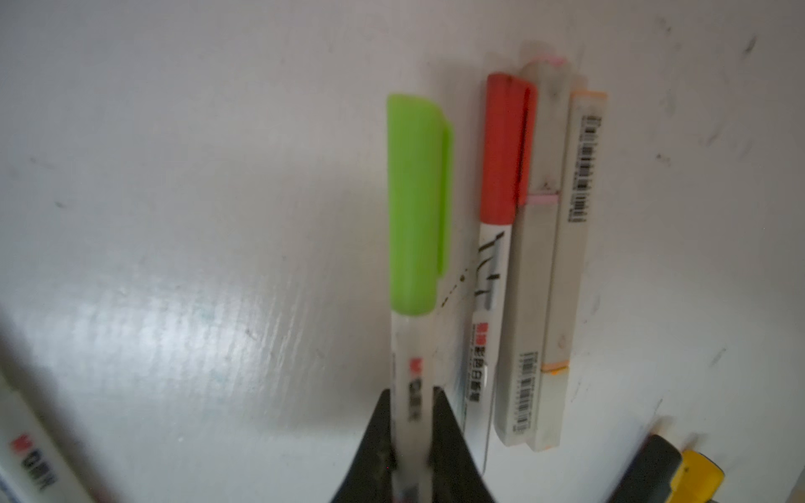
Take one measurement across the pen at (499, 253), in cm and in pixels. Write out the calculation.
True size ~ 14.1 cm
Edge pixels: (484, 470), (512, 76)
Size in the image = sqrt((512 - 484)**2 + (470 - 76)**2) = 395 px
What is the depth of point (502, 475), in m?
0.13
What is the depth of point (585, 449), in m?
0.14
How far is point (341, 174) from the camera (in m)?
0.08
